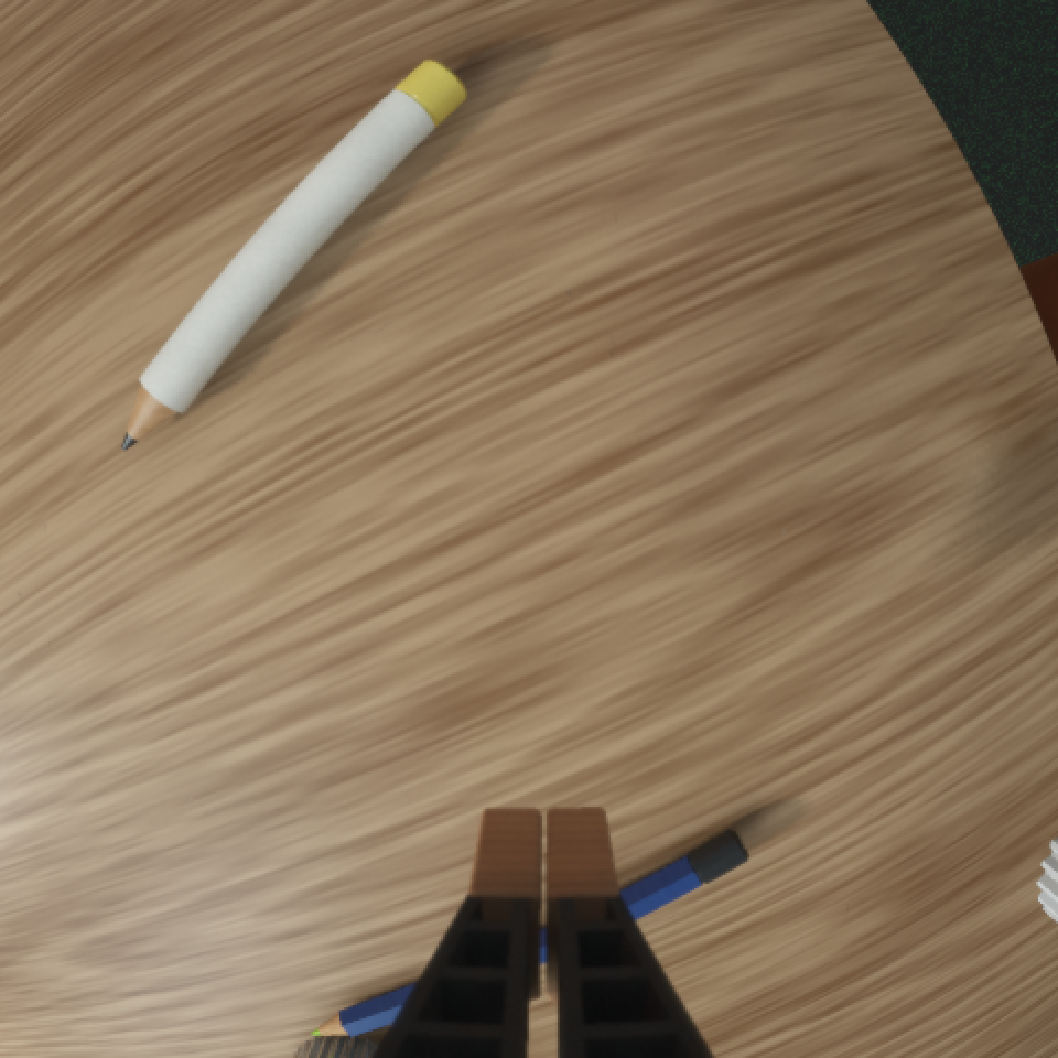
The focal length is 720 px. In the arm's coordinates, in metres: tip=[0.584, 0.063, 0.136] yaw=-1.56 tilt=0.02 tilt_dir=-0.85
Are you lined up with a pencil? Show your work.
Pencil: at (635, 893)
Going straight down, the gripper lands at: (539, 735)
Offset right in the picture ~ 0.023 m
Offset up in the picture ~ -0.039 m
Picture right, in the arm's axes = (cos(yaw), sin(yaw)) = (cos(-1.56), sin(-1.56)) = (0.011, -1.000)
Picture up, in the arm's axes = (-sin(yaw), cos(yaw)) = (1.000, 0.011)
Move = offset right * picture right + offset up * picture up = 0.023 * (0.011, -1.000) + (-0.039) * (1.000, 0.011) = (-0.039, -0.023) m
New position = tip + move = (0.584, 0.063) + (-0.039, -0.023) = (0.545, 0.040) m
Distance to move = sqrt((-0.039)**2 + (-0.023)**2) = 0.045 m
Lined up (within 0.02 m)? 0.045 >= 0.02, so no
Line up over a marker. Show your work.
Marker: at (292, 243)
Going straight down, the gripper lands at: (539, 735)
Offset right in the picture ~ -0.050 m
Offset up in the picture ~ 0.108 m
Picture right, in the arm's axes = (cos(yaw), sin(yaw)) = (cos(-1.56), sin(-1.56)) = (0.011, -1.000)
Picture up, in the arm's axes = (-sin(yaw), cos(yaw)) = (1.000, 0.011)
Move = offset right * picture right + offset up * picture up = -0.050 * (0.011, -1.000) + 0.108 * (1.000, 0.011) = (0.107, 0.051) m
New position = tip + move = (0.584, 0.063) + (0.107, 0.051) = (0.691, 0.114) m
Distance to move = sqrt(0.107**2 + 0.051**2) = 0.119 m
Already lined up (within 0.02 m)? 0.119 >= 0.02, so no
